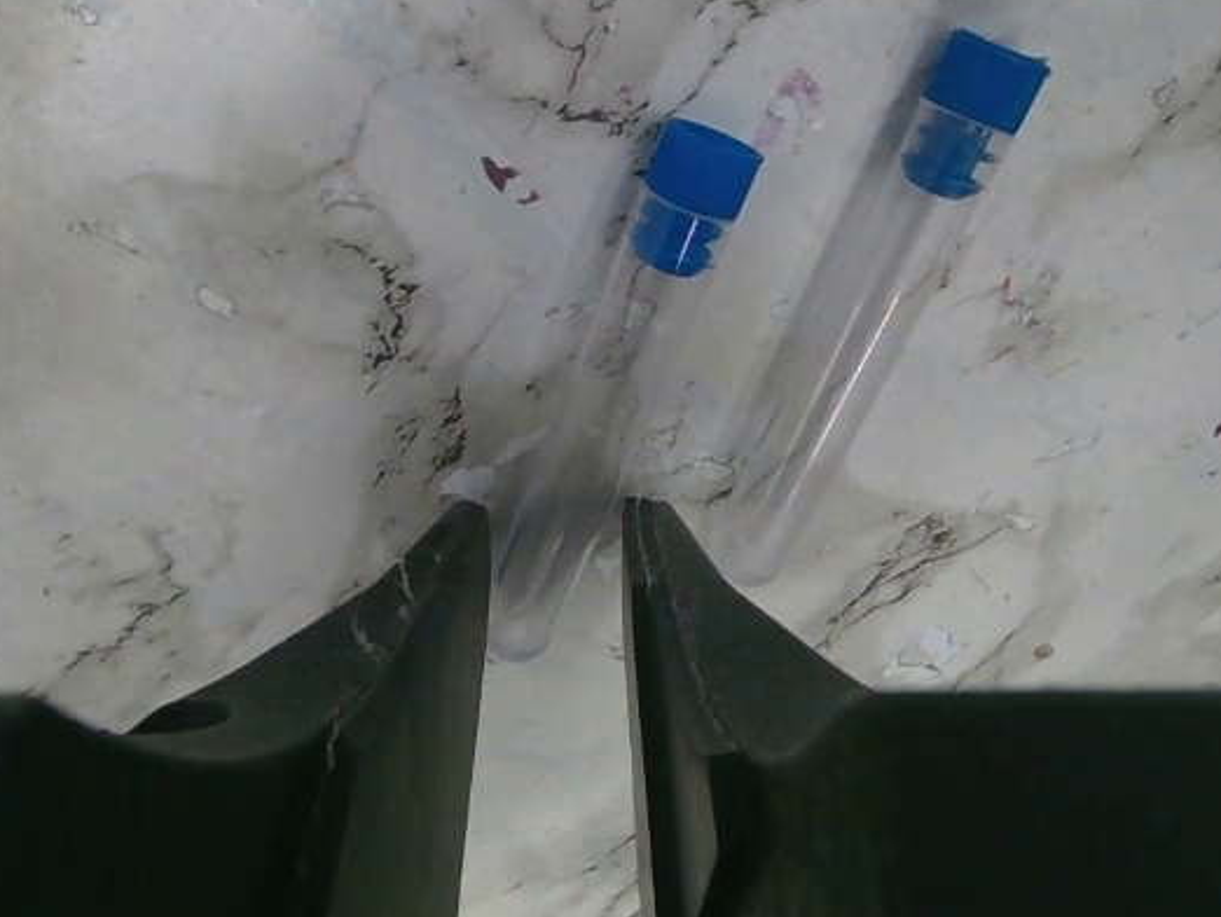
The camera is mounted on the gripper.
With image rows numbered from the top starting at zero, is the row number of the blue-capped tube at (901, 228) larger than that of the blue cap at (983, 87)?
yes
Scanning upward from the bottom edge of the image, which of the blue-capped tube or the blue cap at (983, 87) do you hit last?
the blue cap
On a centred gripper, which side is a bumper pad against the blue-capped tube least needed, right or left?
left
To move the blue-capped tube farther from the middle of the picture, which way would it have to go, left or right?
right
